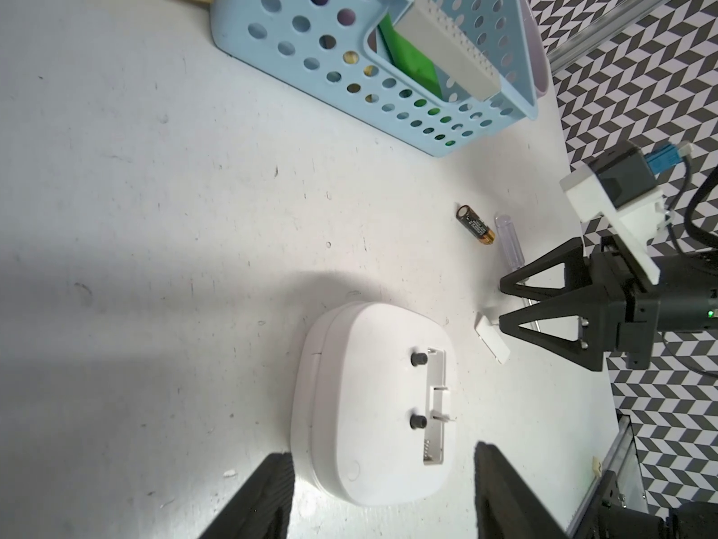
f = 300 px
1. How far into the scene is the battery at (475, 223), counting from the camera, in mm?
314 mm
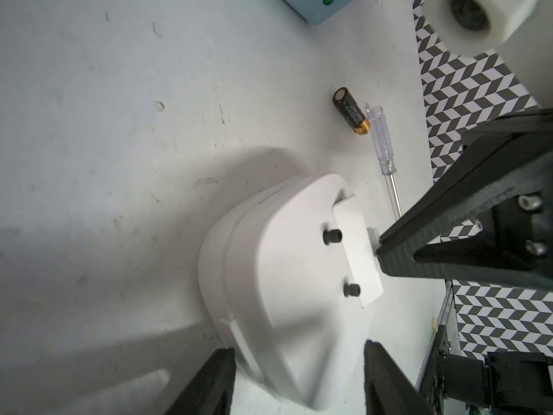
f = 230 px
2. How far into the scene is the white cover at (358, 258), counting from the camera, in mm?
128 mm
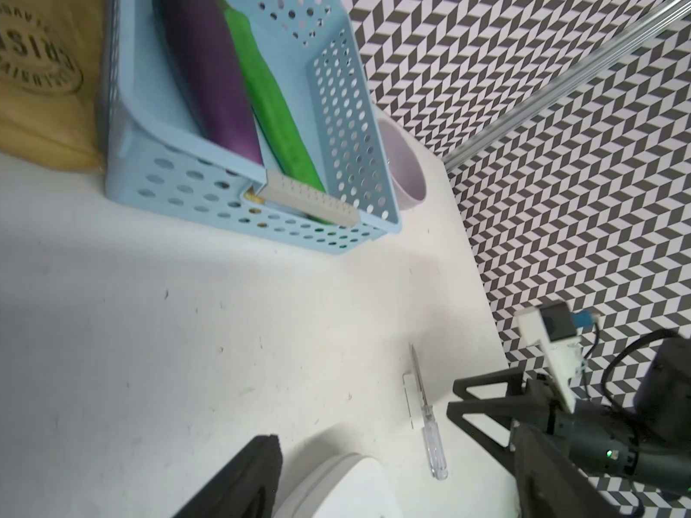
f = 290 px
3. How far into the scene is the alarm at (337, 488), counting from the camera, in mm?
188 mm
